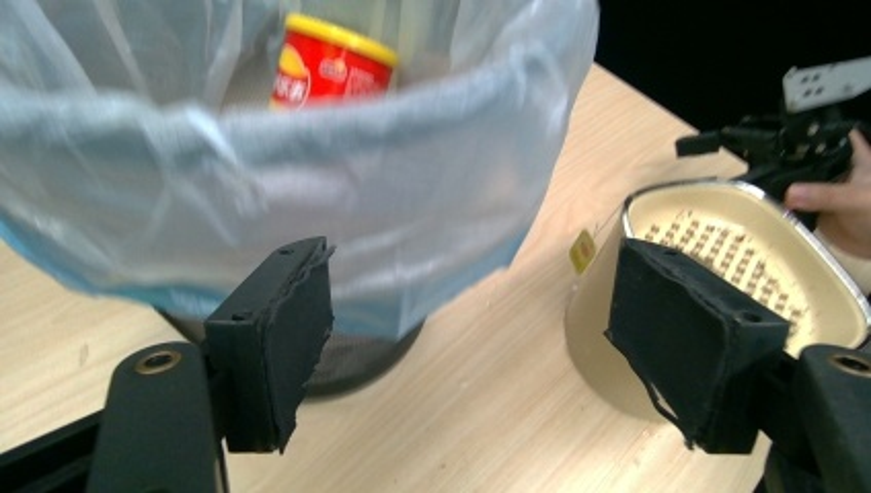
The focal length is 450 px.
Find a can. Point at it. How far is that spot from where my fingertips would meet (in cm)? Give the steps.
Where the fingertips would meet: pixel (473, 276), depth ~ 11.4 cm
Can: pixel (327, 62), depth ~ 22.1 cm
Forward = object depth - fingertip depth = 22.1 - 11.4 = 10.7 cm
Right of the fingertips ~ -6.3 cm
Down from the fingertips ~ -9.9 cm
Total distance = sqrt(forward**2 + right**2 + down**2) = sqrt(10.7**2 + (-6.3)**2 + (-9.9)**2) = 15.9 cm
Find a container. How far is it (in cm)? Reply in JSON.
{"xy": [717, 247], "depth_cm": 32.6}
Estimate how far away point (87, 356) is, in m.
0.327
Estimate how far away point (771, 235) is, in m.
0.321
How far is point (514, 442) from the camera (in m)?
0.331
